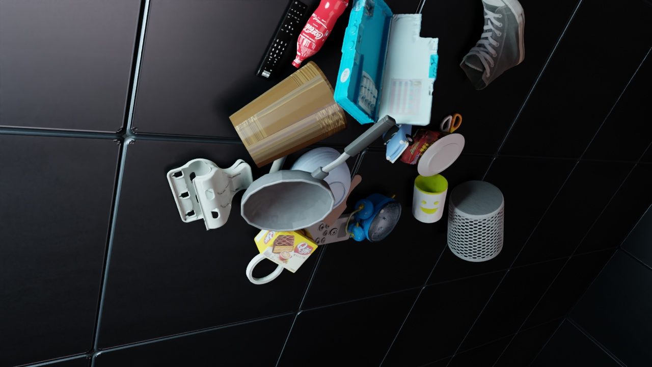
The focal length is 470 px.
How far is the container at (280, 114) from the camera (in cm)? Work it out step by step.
Opposite edges: (243, 144), (333, 91)
Real span parallel to the image plane ≈ 18.1 cm
Span in pixels = √((333 - 243)² + (144 - 91)²) = 104 px
Distance = focal length · real span / span in pixels = 470 · 18.1 / 104 = 81.8 cm
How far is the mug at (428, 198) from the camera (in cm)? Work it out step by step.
Opposite edges: (430, 176), (430, 223)
Real span parallel to the image plane ≈ 12.2 cm
Span in pixels = 223 - 176 = 47 px
Distance = focal length · real span / span in pixels = 470 · 12.2 / 47 = 122.0 cm
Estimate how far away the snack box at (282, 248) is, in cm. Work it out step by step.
Opposite edges: (260, 230), (305, 260)
Real span parallel to the image plane ≈ 11.7 cm
Span in pixels = √((305 - 260)² + (260 - 230)²) = 54 px
Distance = focal length · real span / span in pixels = 470 · 11.7 / 54 = 101.8 cm
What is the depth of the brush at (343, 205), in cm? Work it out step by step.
Opposite edges: (361, 176), (326, 225)
Real span parallel to the image plane ≈ 13.7 cm
Span in pixels = √((361 - 326)² + (225 - 176)²) = 60 px
Distance = focal length · real span / span in pixels = 470 · 13.7 / 60 = 107.3 cm
